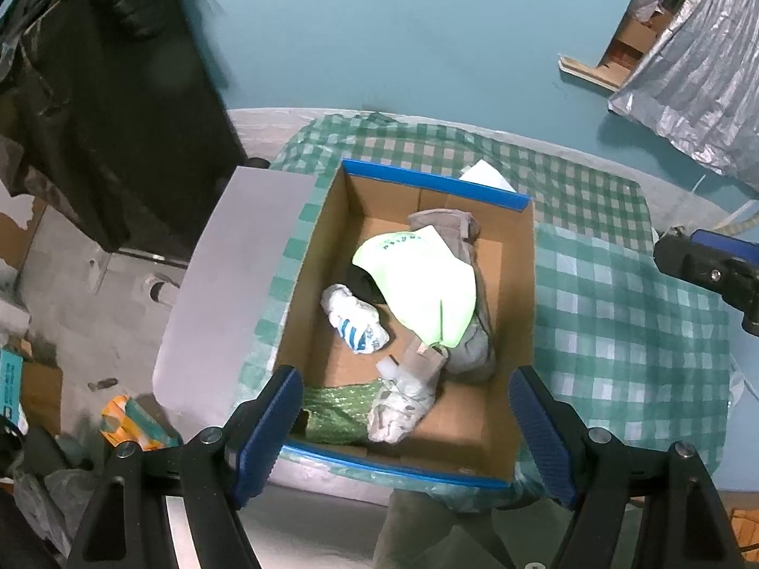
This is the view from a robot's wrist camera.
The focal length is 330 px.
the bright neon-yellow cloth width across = 0.092 m.
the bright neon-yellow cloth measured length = 0.143 m.
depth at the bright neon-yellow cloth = 0.351 m.
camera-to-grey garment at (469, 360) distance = 0.324 m.
